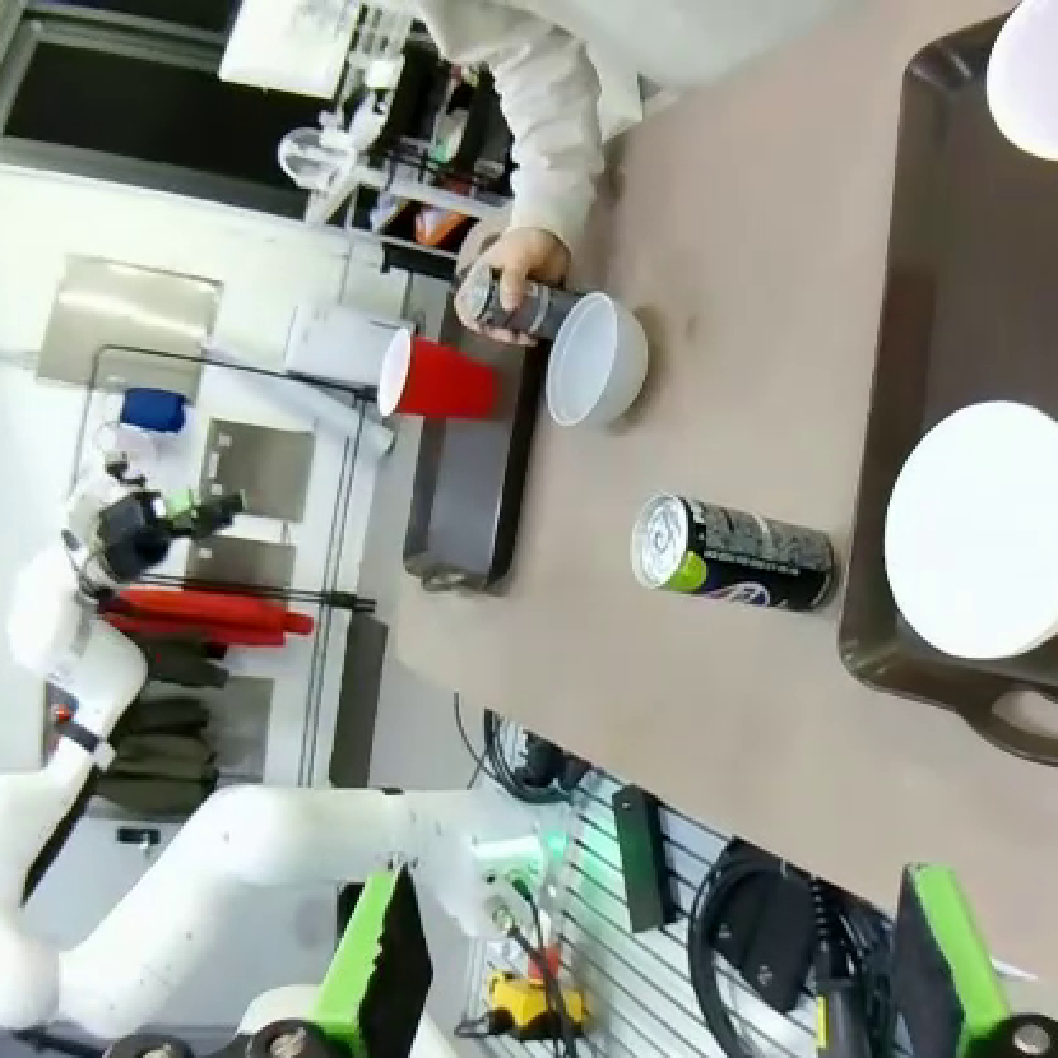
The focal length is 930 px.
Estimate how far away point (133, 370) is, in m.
4.002
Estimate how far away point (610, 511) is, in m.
0.766
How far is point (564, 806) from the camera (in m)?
1.062
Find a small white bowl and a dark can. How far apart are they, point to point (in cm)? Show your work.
Small white bowl: at (597, 358), depth ≈ 74.5 cm
Dark can: at (707, 549), depth ≈ 48.2 cm
Offset across the image ≈ 19.5 cm
Depth offset = 74.5 − 48.2 = 26.3 cm
Straight-line distance = √(offset across the image² + depth offset²) = √(19.5² + 26.3²) = 32.7 cm
